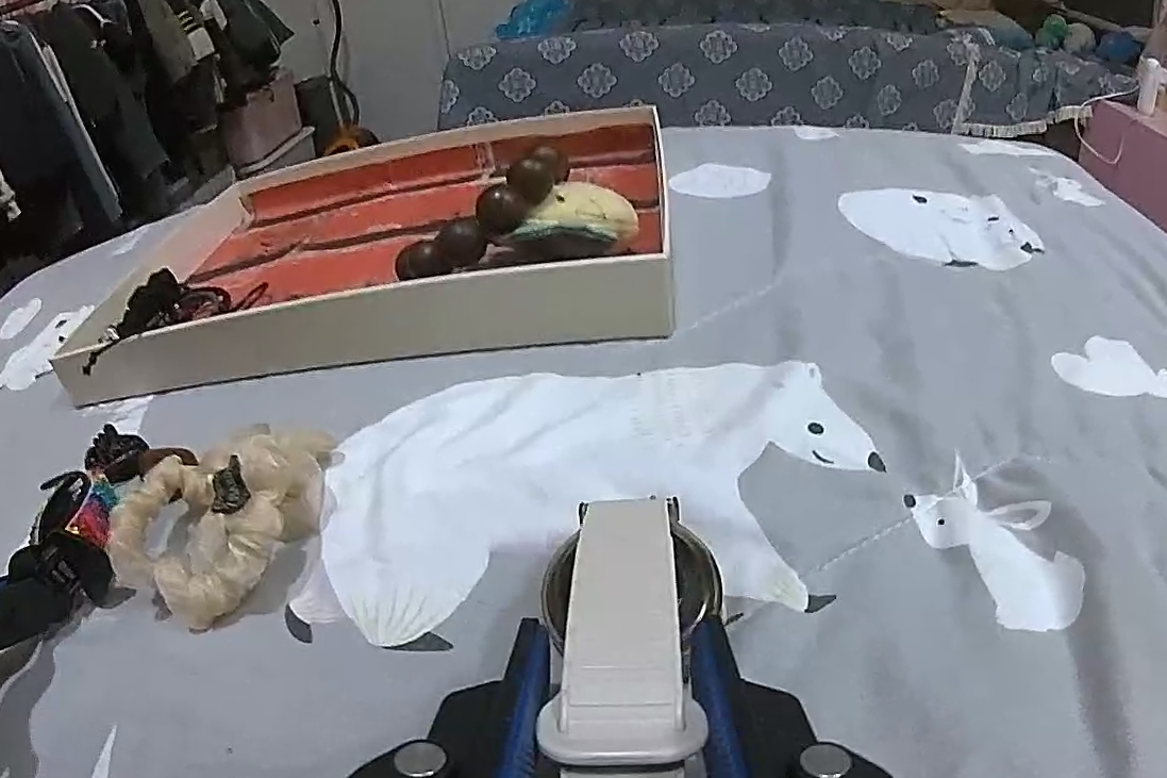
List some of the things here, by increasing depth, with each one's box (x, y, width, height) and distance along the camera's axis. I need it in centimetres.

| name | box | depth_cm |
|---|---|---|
| beige hair scrunchie | [107, 425, 228, 206] | 16.5 |
| shallow cardboard box | [52, 107, 622, 298] | 23.2 |
| brown beaded hair tie | [395, 143, 175, 137] | 25.4 |
| black hair tie | [83, 269, 184, 106] | 28.8 |
| patterned blue sofa | [438, 22, 698, 115] | 121.5 |

